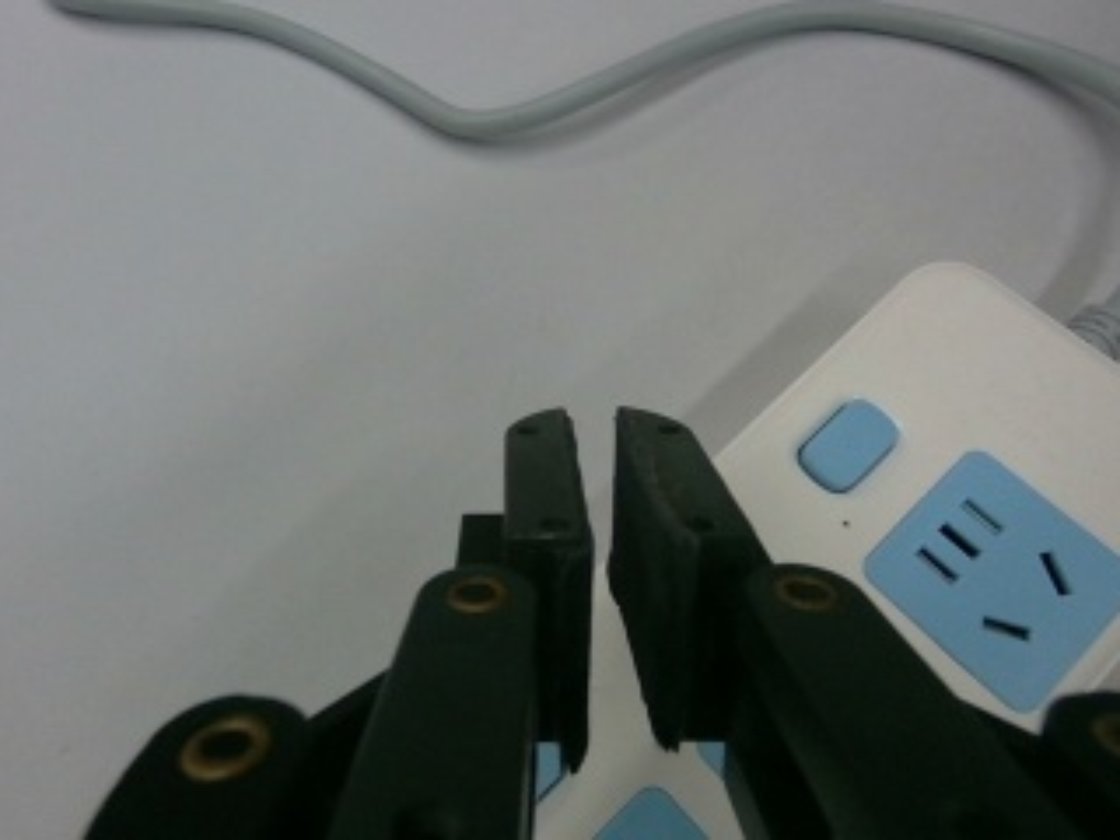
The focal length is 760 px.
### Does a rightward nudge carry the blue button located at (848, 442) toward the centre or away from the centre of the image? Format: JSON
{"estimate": "away from the centre"}

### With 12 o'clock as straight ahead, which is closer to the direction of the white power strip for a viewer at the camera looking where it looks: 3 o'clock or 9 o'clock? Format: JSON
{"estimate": "3 o'clock"}

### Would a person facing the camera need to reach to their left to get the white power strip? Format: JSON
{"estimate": "yes"}

